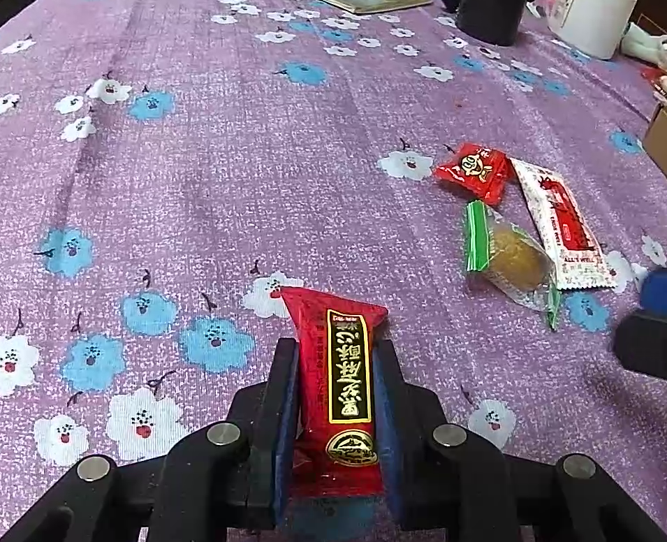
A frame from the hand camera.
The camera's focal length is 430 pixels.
Comparing point (x=611, y=365) with point (x=332, y=431), the object at greater depth is point (x=611, y=365).
From the lens, the red snack bar at (x=338, y=386) is about 10.9 cm away.
Point (x=448, y=346) lies at roughly 14.1 cm from the camera.
The camera sees point (x=394, y=452) at a depth of 7.9 cm.
